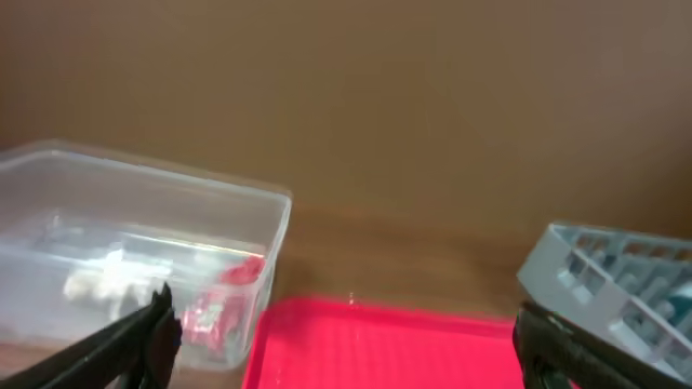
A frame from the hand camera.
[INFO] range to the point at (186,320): 33.0 cm
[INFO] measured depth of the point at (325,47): 54.1 cm
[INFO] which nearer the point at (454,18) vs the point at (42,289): the point at (42,289)
